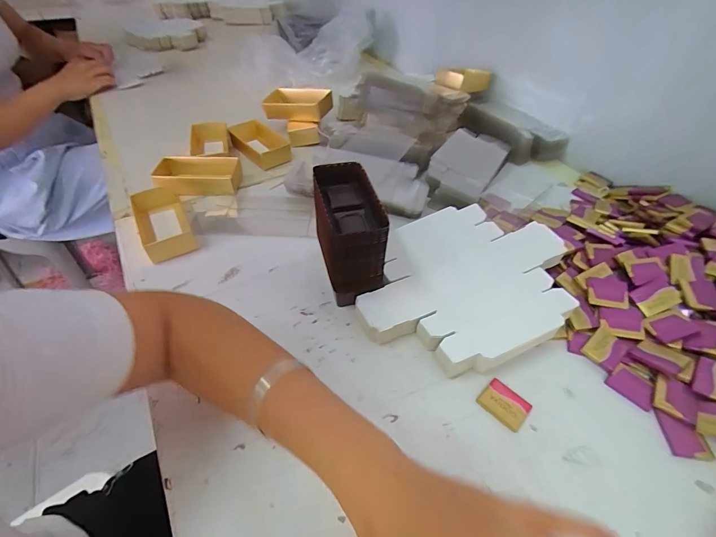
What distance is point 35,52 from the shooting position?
948 mm

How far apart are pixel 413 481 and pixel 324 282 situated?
0.26 meters

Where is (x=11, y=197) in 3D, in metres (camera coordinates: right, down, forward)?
(-0.770, -0.159, 0.800)

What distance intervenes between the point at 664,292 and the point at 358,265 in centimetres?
33.2

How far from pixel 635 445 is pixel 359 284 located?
0.28 meters

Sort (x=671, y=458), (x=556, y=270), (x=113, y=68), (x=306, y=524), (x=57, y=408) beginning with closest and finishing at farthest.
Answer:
(x=57, y=408) < (x=306, y=524) < (x=671, y=458) < (x=556, y=270) < (x=113, y=68)

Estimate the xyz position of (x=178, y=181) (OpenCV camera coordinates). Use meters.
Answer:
(-0.262, -0.126, 0.525)

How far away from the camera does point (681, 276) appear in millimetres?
394

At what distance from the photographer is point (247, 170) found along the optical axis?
1.981 feet

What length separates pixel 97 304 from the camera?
237 mm

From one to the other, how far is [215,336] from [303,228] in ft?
0.80

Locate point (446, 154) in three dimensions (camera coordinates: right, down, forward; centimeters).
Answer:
(13.1, -17.0, 53.4)

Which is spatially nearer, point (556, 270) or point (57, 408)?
point (57, 408)

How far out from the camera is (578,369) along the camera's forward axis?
35.6 cm

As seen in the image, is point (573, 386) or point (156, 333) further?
point (573, 386)

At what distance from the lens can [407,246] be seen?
43.4cm

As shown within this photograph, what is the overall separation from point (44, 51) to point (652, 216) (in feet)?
4.54

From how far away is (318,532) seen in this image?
0.26 meters

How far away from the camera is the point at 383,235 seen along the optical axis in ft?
1.11

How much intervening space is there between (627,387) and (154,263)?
53.0 centimetres

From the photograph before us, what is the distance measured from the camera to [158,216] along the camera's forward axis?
0.51m

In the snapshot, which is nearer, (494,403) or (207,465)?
(207,465)

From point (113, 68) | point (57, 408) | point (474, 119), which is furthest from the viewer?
point (113, 68)
